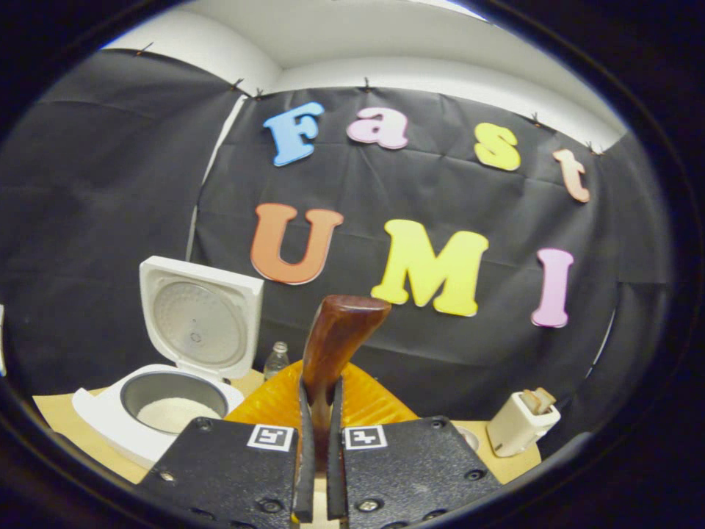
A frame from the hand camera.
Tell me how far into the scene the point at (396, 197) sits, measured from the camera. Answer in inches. About 30.4 in from the camera.
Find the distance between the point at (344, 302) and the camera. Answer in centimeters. The camera is 9.3 cm from the point at (344, 302).
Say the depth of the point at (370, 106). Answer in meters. The camera is 0.822 m from the point at (370, 106).
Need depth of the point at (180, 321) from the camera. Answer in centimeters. About 31.7 cm.
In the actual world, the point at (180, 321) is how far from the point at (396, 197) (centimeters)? My estimate is 74.3 cm.
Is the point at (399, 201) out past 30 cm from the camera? Yes
